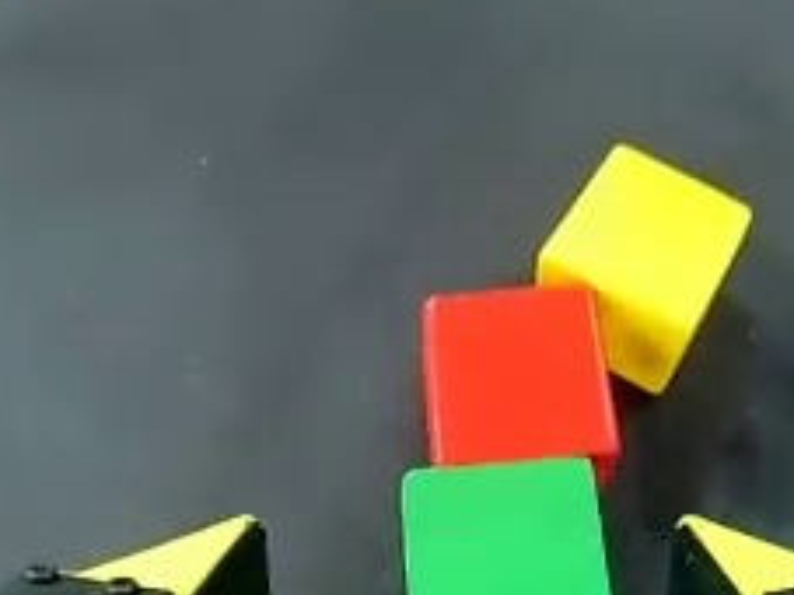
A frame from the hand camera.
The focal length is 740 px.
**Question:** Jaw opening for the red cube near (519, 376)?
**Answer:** The breadth of the red cube near (519, 376) is about 30 millimetres.

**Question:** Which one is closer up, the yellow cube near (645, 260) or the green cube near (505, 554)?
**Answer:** For the yellow cube near (645, 260) versus the green cube near (505, 554), closer to the camera is the green cube.

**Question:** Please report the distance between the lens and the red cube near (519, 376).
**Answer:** The range from the camera to the red cube near (519, 376) is 119 millimetres.

